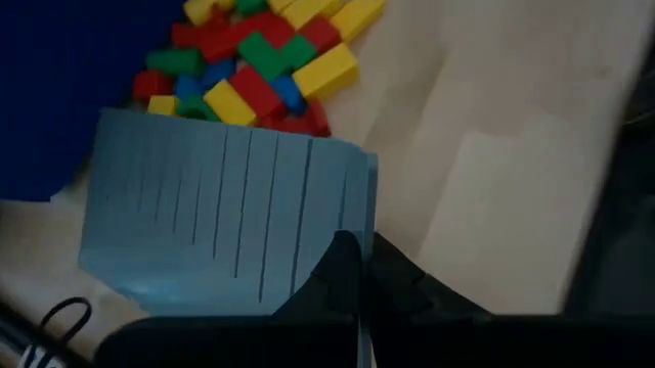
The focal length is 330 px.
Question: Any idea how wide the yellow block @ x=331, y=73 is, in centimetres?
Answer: roughly 3.7cm

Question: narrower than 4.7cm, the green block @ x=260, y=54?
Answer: yes

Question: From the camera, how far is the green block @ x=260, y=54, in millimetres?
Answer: Close to 343mm.

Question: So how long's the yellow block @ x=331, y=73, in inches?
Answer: Around 2.4in, longest side.

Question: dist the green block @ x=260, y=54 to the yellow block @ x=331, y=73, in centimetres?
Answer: Around 8.0cm.

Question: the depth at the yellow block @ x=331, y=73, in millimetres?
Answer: Maybe 325mm.

